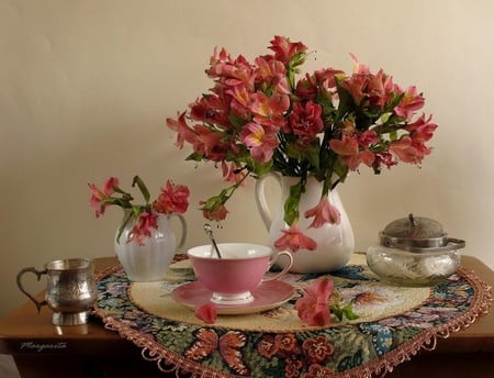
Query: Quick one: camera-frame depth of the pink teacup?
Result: roughly 3.7 feet
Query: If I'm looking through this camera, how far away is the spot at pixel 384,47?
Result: roughly 4.9 feet
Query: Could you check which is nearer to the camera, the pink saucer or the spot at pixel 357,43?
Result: the pink saucer
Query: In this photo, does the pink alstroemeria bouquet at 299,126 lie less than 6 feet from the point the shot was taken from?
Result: yes
